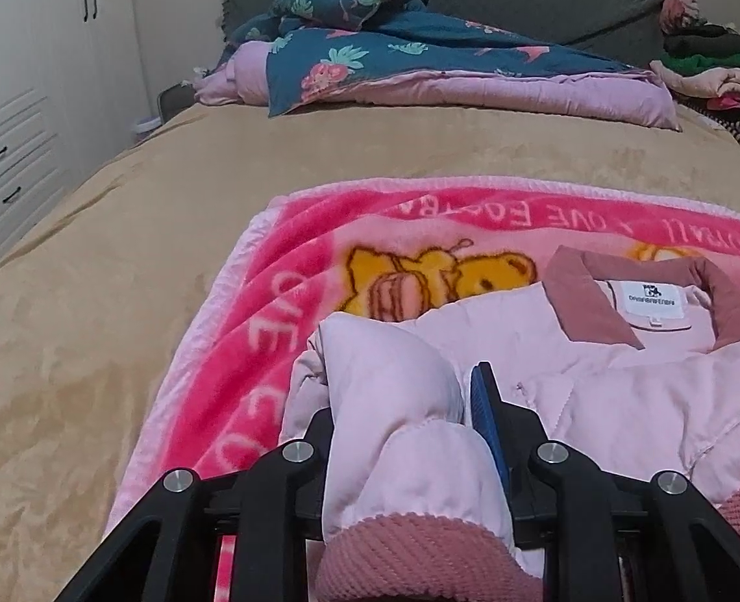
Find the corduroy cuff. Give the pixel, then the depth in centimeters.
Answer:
(426,576), 5.4 centimeters

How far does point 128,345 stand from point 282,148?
0.562 metres

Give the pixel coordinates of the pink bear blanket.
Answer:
[271, 336]

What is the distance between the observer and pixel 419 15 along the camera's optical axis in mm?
1049

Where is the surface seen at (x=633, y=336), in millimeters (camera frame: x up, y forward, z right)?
(-32, 275, 215)

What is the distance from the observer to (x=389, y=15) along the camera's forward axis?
104.0 cm

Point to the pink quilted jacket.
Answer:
(673, 388)

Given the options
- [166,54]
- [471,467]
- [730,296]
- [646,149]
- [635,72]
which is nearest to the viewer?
[471,467]

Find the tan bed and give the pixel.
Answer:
[69,336]

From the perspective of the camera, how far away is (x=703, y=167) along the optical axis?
0.645 m

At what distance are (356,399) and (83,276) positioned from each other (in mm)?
616

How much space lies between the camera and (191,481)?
75mm

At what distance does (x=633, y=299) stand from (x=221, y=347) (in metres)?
0.389

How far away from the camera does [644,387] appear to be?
165 millimetres

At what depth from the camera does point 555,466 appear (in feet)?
0.236

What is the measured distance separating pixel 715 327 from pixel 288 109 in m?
1.096

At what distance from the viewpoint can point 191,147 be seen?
2.951 feet

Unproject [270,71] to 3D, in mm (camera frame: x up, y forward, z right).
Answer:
(679, 1034, -322)

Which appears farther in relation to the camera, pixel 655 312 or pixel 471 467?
pixel 655 312

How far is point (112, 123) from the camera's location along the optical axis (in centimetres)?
179.0

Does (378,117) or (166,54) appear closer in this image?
(378,117)
